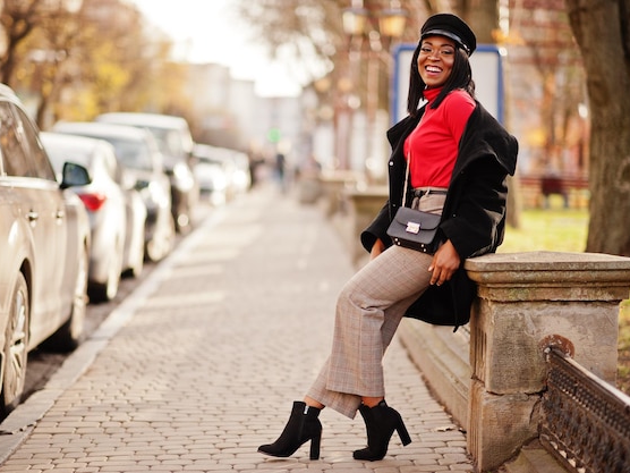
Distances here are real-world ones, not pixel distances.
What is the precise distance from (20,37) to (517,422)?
61.6 feet

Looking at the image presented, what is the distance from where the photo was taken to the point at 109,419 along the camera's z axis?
6826 mm

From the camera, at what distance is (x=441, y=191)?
5.37 m

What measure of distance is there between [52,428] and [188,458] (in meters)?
1.05

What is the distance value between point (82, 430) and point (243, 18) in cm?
4286

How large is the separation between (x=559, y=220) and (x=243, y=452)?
776 inches

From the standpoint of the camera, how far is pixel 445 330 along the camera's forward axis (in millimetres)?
8372

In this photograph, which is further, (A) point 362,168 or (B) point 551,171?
(A) point 362,168

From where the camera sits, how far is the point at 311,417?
564 centimetres

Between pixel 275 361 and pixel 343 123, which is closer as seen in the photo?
pixel 275 361

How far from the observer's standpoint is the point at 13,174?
24.0 ft

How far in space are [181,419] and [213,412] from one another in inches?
9.9

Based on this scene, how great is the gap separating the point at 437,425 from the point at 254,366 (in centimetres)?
229

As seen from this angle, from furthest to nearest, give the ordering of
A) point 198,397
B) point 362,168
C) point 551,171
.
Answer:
point 362,168 → point 551,171 → point 198,397

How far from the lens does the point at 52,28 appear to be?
26.3 metres

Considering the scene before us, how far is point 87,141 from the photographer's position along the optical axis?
42.0ft

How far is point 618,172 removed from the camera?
1205 cm

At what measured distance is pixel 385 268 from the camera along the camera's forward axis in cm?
538

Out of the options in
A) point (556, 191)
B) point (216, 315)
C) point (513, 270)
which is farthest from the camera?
point (556, 191)

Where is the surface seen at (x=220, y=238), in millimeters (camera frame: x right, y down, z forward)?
(-1656, 40, 22116)

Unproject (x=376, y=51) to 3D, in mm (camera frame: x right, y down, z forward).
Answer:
(1664, -4977, 34072)

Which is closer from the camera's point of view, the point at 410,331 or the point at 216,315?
the point at 410,331

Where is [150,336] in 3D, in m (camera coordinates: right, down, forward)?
(-1.32, 0.80, 10.14)
